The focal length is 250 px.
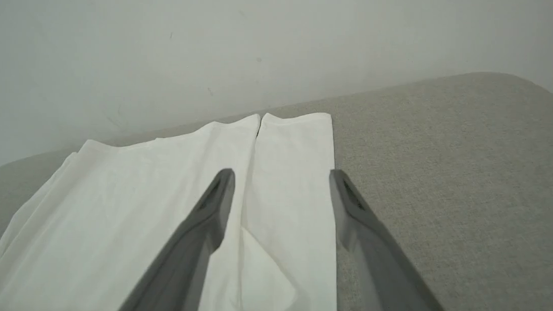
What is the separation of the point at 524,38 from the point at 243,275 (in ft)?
2.32

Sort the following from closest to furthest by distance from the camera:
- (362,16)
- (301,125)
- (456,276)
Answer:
1. (456,276)
2. (301,125)
3. (362,16)

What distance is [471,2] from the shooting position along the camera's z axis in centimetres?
45.1

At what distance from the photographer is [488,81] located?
1.157 feet

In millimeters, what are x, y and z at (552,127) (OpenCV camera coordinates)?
(305, -31, 254)

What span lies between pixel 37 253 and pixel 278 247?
27.8 centimetres

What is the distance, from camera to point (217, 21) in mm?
465

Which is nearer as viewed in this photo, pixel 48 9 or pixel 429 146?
pixel 429 146

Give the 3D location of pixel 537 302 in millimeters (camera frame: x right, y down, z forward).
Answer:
(170, 95, 144)

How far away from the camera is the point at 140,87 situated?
1.751 feet

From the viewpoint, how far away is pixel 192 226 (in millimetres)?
85

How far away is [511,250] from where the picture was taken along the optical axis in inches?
6.82

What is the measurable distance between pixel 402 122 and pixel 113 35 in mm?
519

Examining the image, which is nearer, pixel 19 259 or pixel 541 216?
pixel 541 216

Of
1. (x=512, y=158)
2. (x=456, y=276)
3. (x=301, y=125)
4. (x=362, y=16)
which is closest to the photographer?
(x=456, y=276)

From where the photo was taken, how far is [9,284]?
24.7cm

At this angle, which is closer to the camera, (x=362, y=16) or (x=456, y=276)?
(x=456, y=276)

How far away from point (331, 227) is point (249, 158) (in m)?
0.14

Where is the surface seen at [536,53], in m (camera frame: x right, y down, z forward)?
(0.568, -0.226, 0.511)

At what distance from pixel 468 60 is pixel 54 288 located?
0.76 meters

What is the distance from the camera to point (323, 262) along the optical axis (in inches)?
8.12

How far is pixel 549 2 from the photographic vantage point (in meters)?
0.45

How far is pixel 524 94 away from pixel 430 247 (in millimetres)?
283
